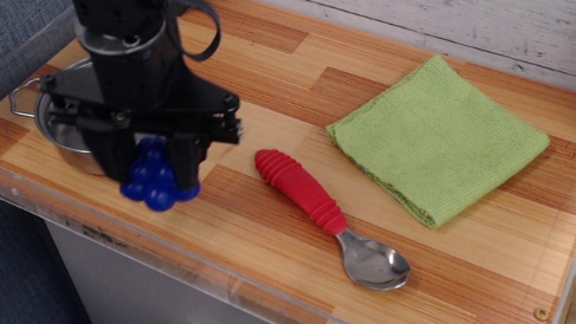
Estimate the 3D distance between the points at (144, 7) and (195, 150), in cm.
8.5
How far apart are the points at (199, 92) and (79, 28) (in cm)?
6.6
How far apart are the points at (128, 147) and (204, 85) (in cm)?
7.5
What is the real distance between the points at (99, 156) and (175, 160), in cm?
4.3
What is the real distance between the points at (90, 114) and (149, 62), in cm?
6.0
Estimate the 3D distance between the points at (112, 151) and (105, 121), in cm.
2.2
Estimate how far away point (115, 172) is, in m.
0.40
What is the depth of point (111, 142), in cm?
38.5
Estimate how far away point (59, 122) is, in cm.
38.4
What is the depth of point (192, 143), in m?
0.37
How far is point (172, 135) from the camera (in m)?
0.37
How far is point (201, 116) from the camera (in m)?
0.37
